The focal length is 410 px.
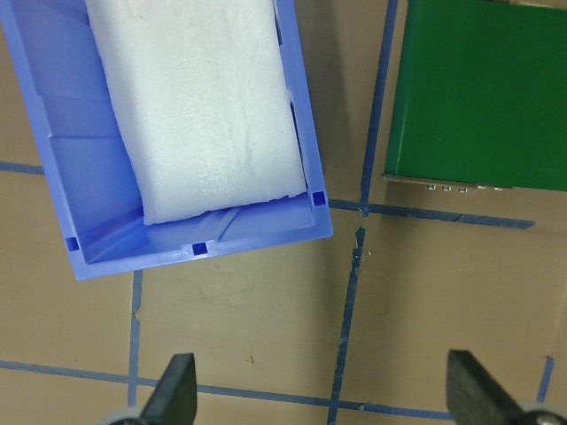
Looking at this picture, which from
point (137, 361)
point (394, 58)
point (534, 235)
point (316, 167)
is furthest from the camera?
point (137, 361)

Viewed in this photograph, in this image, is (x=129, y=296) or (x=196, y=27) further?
(x=129, y=296)

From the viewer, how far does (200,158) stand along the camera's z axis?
402mm

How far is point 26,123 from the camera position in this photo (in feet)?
1.42

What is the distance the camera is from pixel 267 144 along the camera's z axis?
15.75 inches

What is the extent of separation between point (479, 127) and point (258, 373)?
353 mm

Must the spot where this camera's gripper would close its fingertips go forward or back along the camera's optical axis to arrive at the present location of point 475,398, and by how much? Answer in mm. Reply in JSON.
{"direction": "back", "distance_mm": 37}

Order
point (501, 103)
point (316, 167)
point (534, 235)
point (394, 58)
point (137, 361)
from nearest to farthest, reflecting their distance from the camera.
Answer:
point (316, 167) < point (501, 103) < point (394, 58) < point (534, 235) < point (137, 361)

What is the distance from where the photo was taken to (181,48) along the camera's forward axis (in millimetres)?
387

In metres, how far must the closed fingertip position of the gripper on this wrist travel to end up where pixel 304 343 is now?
0.33

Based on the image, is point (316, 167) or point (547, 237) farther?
point (547, 237)

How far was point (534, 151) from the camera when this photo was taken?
356 mm

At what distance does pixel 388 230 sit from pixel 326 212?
0.545 feet

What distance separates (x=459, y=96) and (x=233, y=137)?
0.678 feet

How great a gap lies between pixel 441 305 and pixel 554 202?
162 mm

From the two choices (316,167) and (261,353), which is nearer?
(316,167)

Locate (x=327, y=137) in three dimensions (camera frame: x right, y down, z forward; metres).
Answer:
(0.043, -0.080, 0.428)

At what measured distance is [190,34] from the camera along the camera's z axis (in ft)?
1.26

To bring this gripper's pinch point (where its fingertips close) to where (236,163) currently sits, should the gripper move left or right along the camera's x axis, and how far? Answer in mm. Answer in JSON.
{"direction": "left", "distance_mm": 60}

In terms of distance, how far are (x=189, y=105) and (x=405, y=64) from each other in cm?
20.2

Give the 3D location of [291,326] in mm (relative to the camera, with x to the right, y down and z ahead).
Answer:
(7, 128, 470)

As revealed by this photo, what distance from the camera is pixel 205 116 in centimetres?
39.7

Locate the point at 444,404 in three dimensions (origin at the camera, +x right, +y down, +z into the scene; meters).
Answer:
(0.188, 0.225, 0.486)

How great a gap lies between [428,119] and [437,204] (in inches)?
4.62

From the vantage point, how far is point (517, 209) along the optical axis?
439mm

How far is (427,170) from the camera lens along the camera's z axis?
0.36 metres

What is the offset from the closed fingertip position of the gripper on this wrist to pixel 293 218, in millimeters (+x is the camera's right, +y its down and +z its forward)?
(-6, -54, 179)
